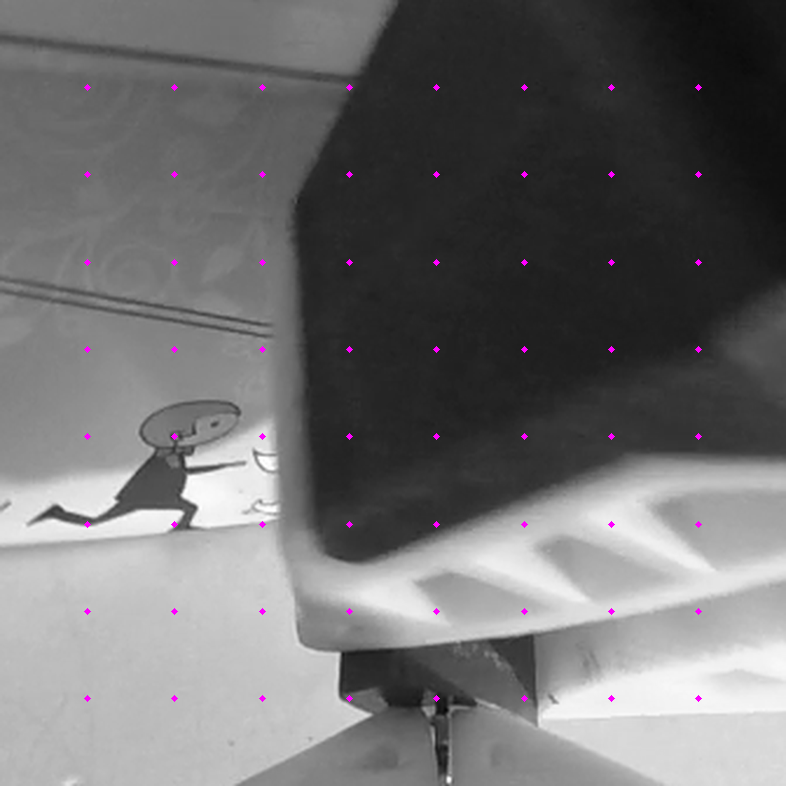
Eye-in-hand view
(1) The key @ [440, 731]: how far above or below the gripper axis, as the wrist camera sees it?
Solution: Up 0.009 meters.
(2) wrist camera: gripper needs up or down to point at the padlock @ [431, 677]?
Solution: Up.
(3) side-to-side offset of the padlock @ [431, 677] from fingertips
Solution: Left 0.002 meters.
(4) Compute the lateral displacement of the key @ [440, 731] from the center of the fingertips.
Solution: Left 0.001 meters.
